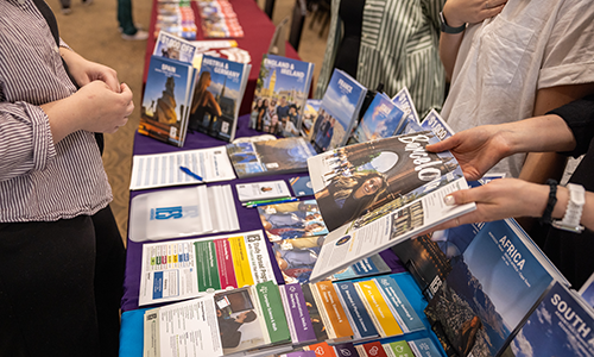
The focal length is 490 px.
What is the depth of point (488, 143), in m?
0.867
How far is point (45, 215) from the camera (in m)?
0.843
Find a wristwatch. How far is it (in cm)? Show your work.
Pixel: (573, 210)
Edge pixels: (567, 230), (579, 185)
Span in pixels = √((579 − 567)² + (230 − 185)²) = 47 px
Physical span ≈ 6.5 cm
Distance from the camera = focal length × physical span ÷ span in pixels = 490 × 6.5 ÷ 47 = 67.8 cm
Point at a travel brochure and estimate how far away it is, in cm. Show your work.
Pixel: (202, 267)
Edge pixels: (141, 277), (267, 254)
Span in pixels = √((267 − 141)² + (277 − 254)²) = 128 px
Physical span ≈ 25.4 cm
Distance from the camera = focal length × physical span ÷ span in pixels = 490 × 25.4 ÷ 128 = 97.2 cm
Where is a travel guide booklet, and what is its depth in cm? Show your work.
Pixel: (380, 195)
Edge pixels: (311, 274), (453, 156)
Span in pixels = √((453 − 311)² + (274 − 156)²) = 185 px
Physical span ≈ 30.5 cm
Distance from the camera = focal length × physical span ÷ span in pixels = 490 × 30.5 ÷ 185 = 80.8 cm
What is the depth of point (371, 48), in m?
1.656
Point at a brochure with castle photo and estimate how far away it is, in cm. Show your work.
Pixel: (270, 156)
Edge pixels: (231, 160), (315, 154)
Span in pixels = √((315 − 231)² + (160 − 154)²) = 84 px
Physical span ≈ 23.2 cm
Distance from the camera = focal length × physical span ÷ span in pixels = 490 × 23.2 ÷ 84 = 135.3 cm
